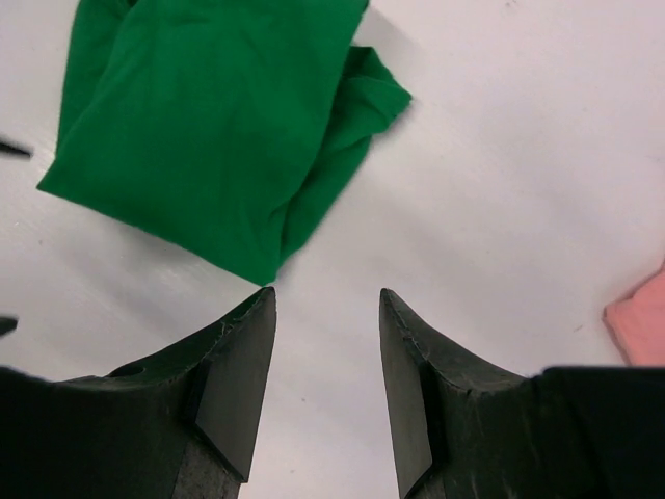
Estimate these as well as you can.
Query: What's the distance from the claw tips to the green cloth at <220, 120> in inches?
Result: 7.5 inches.
